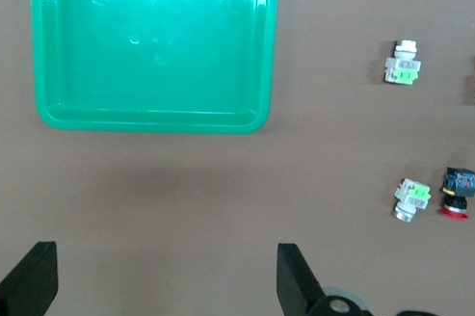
Input: In this wrist-cam shot, is the green tray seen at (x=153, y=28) on the left or the right side of the fingers?
Output: The answer is left.
Input: Looking down the gripper's axis, how far ahead of the tips is the green tray in cm?
Output: Approx. 38.8 cm.
Input: In the tool frame, what's the up-or-down component of the offset to the green tray from the tool axis in cm?
Output: 14.7 cm up relative to the gripper axis.
